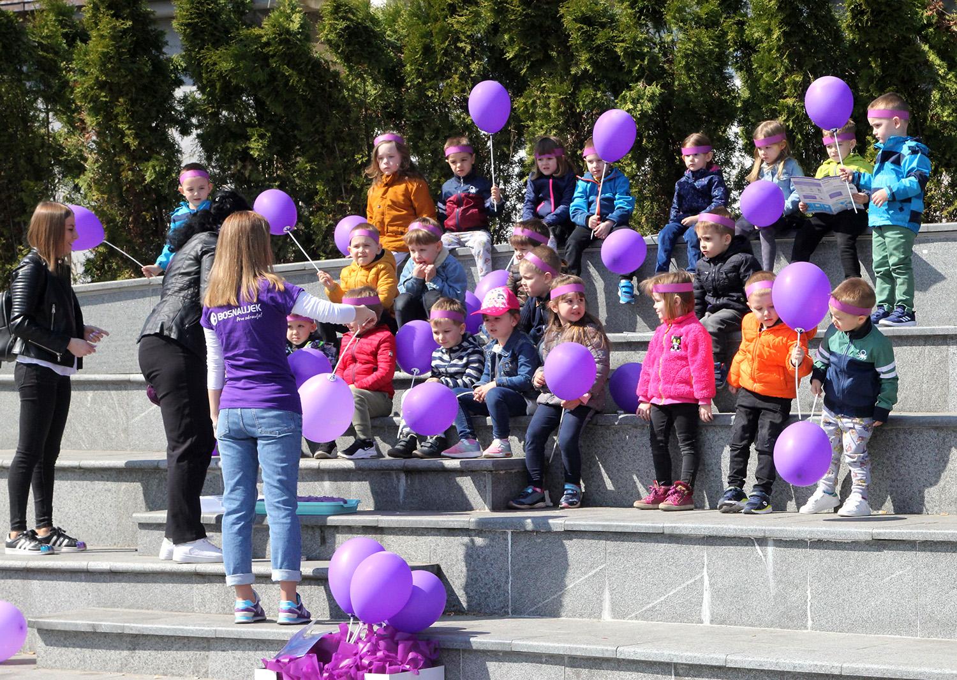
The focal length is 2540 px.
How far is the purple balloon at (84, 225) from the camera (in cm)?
1543.0
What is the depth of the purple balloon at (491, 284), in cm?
1562.5
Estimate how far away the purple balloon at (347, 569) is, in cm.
1074.2
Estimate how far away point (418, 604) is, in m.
10.55
